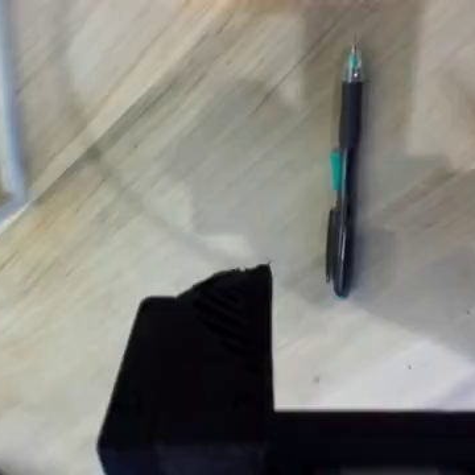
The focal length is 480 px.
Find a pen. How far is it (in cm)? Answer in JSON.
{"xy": [346, 153], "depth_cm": 26.4}
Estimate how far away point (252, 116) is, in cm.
26.5
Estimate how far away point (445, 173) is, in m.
0.273
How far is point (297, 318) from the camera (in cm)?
31.7
